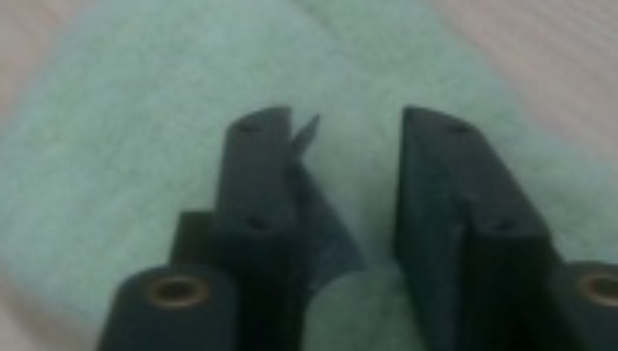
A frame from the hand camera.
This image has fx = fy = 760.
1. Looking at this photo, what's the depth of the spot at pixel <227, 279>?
6.5 cm.
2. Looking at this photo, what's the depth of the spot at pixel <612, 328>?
6.1 cm.
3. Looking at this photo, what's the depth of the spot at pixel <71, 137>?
10.2 cm.
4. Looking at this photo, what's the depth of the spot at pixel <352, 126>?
9.9 cm.
